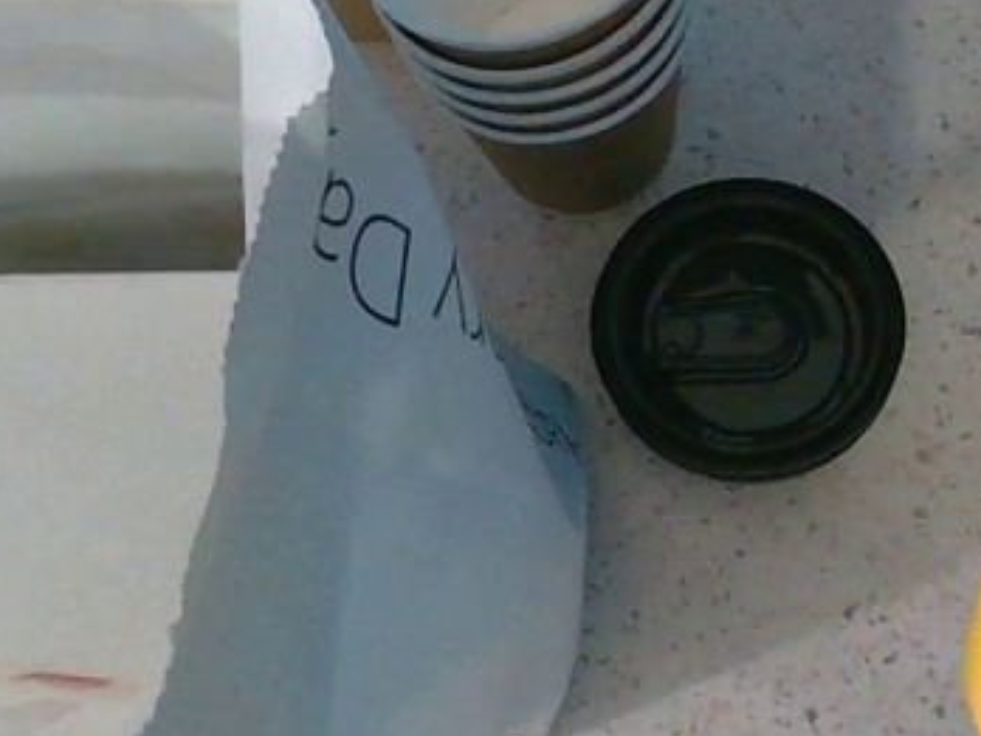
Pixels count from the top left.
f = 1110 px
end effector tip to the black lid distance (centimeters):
26.7
